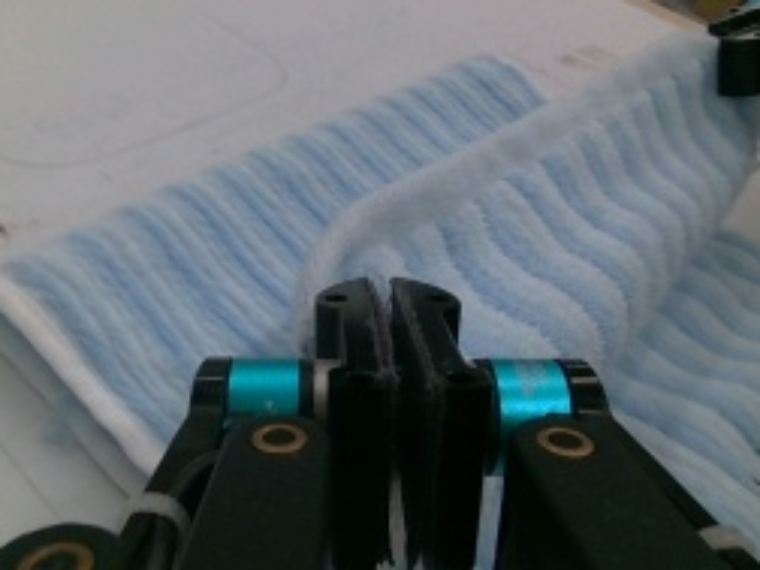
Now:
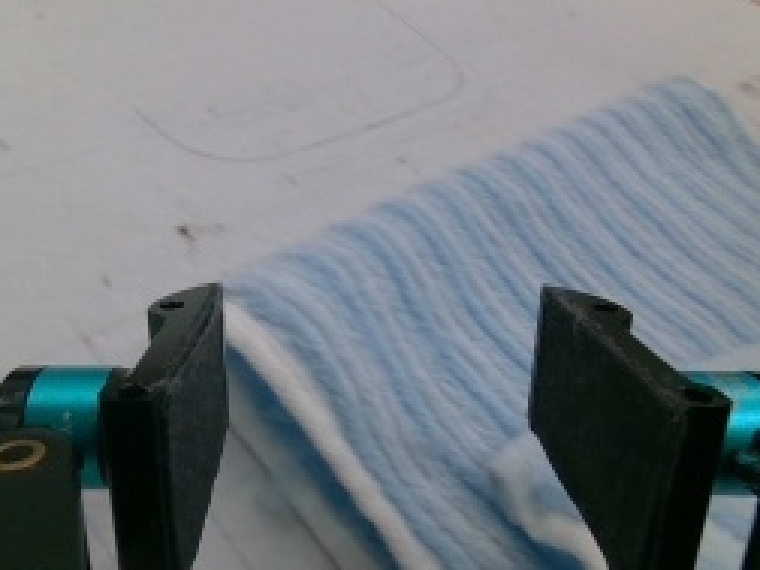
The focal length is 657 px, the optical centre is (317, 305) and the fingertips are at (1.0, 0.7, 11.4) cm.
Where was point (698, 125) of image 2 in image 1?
[494, 94]
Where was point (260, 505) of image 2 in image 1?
[44, 437]
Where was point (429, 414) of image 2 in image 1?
[188, 346]
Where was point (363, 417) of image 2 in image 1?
[112, 351]
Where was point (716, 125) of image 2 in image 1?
[511, 93]
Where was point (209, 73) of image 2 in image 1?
[39, 95]
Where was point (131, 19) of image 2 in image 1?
out of view
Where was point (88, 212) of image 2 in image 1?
out of view
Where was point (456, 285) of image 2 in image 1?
[227, 243]
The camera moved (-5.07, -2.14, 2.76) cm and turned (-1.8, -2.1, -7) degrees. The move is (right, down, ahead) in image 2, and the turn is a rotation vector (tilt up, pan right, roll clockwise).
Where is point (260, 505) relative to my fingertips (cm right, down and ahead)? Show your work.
Match in image 1: (44, 437)
Lens distortion: small
Corrected for the turn = (44, 437) rotated by (1.8, 2.1, 7) degrees = (61, 382)
Shift in x = 61 - 260 = -199 px
Pixels from centre = 61 - 317 = -256 px
Depth = (focal length * move right - pixels from centre * move ahead) / shift = (657 * (-5.07) - (-256) * 2.76) / (-199) = (-3330.99 - (-706.56)) / (-199) = -2624.43 / (-199) = 13.2 cm
Right of the camera = (x - centre x) * depth / focal length = (260 - 317) * 13.2 / 657 = -1.1 cm
Down from the camera = (y - centre y) * depth / focal length = (505 - 305) * 13.2 / 657 = 4.0 cm
From the fingertips = (right, down, depth) - fingertips = (-1.1, 4.0, 13.2) - (1.0, 0.7, 11.4) = (-2.1, 3.3, 1.8) cm
Between the fingers? no
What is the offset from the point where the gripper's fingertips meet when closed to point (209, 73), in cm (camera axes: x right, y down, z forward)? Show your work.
Match in image 1: (39, 95)
Lens distortion: small
Corrected for the turn = (39, 95) rotated by (1.8, 2.1, 7) degrees = (93, 44)
Shift in x = 93 - 209 = -116 px
Pixels from centre = 93 - 317 = -224 px
Depth = (focal length * move right - pixels from centre * move ahead) / shift = (657 * (-5.07) - (-224) * 2.76) / (-116) = (-3330.99 - (-618.24)) / (-116) = -2712.75 / (-116) = 23.4 cm
Right of the camera = (x - centre x) * depth / focal length = (209 - 317) * 23.4 / 657 = -3.8 cm
Down from the camera = (y - centre y) * depth / focal length = (73 - 305) * 23.4 / 657 = -8.3 cm
From the fingertips = (right, down, depth) - fingertips = (-3.8, -8.3, 23.4) - (1.0, 0.7, 11.4) = (-4.8, -9.0, 12.0) cm
Between the fingers? no
